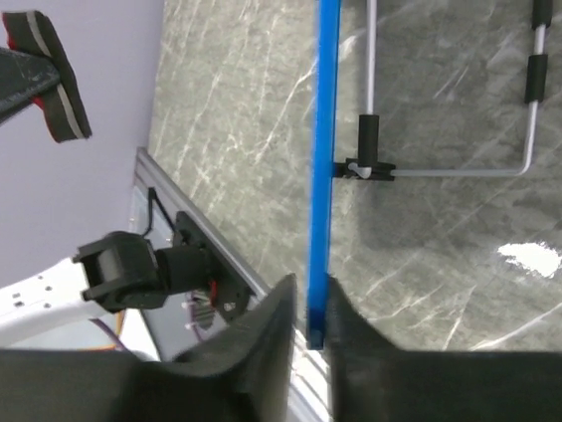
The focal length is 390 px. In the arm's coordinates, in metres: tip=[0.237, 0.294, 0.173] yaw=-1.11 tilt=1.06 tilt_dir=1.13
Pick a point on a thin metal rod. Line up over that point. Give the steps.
Thin metal rod: at (539, 35)
Where the gripper would land: (497, 245)
Gap right in the image ≈ 0.020 m
Gap up in the image ≈ 0.125 m
Image right, in the arm's axes = (cos(yaw), sin(yaw)) = (cos(-1.11), sin(-1.11)) = (0.445, -0.896)
Image up, in the arm's axes = (-sin(yaw), cos(yaw)) = (0.896, 0.445)
Move = gap right · image right + gap up · image up = 0.020 · (0.445, -0.896) + 0.125 · (0.896, 0.445) = (0.121, 0.038) m
Target = tip + move = (0.237, 0.294) + (0.121, 0.038) = (0.358, 0.332) m
Length of the move = √(0.121² + 0.038²) = 0.127 m
Lined up before moving (within 0.02 m)? 0.127 ≥ 0.02, so no
